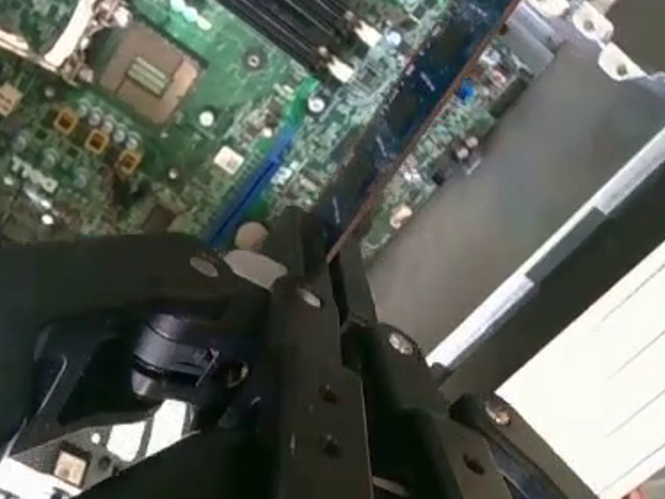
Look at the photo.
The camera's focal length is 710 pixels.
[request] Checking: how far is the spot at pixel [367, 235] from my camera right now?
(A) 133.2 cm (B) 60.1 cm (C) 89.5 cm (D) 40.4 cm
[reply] D
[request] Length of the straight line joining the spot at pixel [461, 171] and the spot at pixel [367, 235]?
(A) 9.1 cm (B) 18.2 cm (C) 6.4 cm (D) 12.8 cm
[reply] C
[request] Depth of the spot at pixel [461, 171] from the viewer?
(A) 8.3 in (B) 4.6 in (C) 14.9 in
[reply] C
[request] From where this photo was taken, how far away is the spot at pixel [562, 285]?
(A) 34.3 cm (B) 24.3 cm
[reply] B
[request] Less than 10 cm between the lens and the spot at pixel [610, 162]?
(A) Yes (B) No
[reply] B
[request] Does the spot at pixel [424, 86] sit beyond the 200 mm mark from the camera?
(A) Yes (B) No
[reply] B
